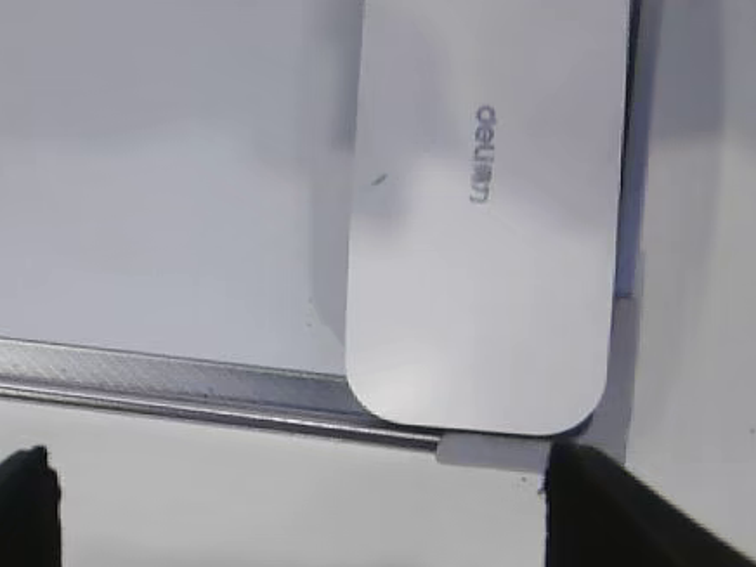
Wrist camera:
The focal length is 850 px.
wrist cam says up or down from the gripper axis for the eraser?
up
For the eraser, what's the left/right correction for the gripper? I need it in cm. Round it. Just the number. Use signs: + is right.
5
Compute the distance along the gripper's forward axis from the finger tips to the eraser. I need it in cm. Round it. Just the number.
10
